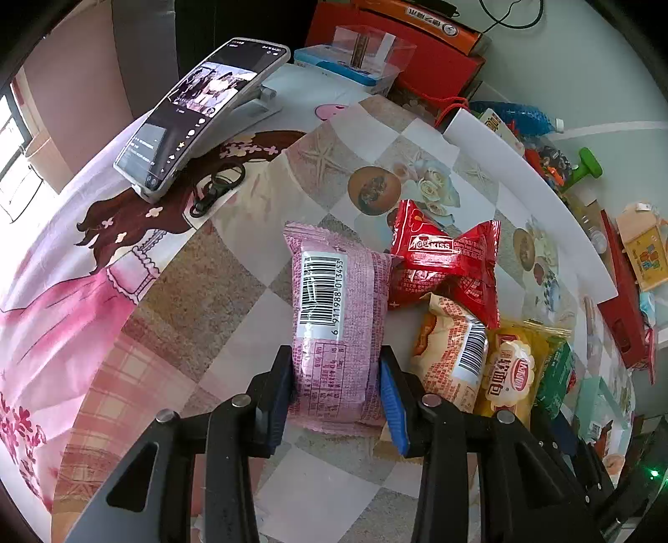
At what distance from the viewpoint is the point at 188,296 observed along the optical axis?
11.2cm

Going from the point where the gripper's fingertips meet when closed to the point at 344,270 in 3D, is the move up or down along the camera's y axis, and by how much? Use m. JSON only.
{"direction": "up", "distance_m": 0.042}

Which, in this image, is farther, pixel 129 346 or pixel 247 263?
pixel 247 263

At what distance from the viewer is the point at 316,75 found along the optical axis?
0.25 m

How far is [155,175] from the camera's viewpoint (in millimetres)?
136

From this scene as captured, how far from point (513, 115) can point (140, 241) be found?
0.61m

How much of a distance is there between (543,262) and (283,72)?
1.267 ft

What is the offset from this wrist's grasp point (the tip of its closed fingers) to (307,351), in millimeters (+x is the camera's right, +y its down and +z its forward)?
(-10, -8, -27)

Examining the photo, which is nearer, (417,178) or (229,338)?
(229,338)

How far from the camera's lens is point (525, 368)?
120mm

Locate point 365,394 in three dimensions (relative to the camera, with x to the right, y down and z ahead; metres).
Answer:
(0.014, 0.047, 0.104)

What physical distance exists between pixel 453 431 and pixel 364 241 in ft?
0.43

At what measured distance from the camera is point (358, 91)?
0.25 metres

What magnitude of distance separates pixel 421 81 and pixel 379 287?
1.336 ft

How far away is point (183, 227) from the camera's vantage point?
0.14 meters

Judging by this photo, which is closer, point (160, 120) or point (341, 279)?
point (341, 279)

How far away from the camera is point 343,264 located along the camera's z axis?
0.371ft

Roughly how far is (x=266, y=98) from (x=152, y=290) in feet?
0.68

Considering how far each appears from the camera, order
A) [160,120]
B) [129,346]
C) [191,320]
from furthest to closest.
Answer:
[160,120], [191,320], [129,346]

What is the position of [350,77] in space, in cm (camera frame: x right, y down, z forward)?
(2.4, -28.9, 26.6)

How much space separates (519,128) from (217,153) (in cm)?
53.9

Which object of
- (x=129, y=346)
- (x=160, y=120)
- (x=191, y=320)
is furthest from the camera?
(x=160, y=120)

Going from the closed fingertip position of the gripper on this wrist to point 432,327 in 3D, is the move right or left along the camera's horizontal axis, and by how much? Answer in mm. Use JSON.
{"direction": "right", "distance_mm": 57}

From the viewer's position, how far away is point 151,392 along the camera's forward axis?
0.10 metres

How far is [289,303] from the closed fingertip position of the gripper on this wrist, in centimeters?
3.8

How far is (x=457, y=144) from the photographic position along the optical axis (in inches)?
10.70

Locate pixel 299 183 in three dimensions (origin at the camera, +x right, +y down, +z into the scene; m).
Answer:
(-0.022, -0.069, 0.160)
